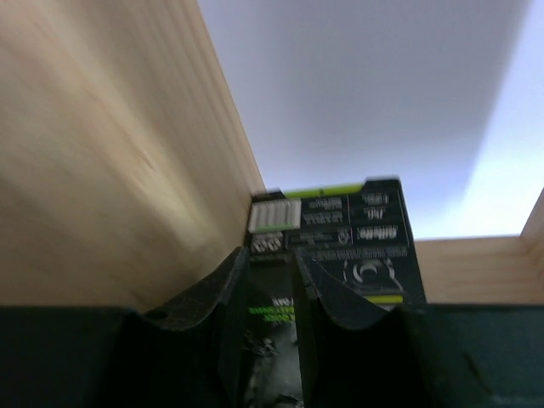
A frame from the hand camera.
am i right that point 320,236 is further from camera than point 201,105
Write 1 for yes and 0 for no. 1
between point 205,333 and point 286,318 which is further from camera point 286,318
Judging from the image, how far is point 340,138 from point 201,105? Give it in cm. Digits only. 17.2
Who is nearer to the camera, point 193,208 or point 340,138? point 193,208
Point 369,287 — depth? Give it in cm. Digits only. 16.0
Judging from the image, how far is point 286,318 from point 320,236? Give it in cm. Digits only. 4.9
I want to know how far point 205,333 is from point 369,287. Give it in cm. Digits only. 11.7
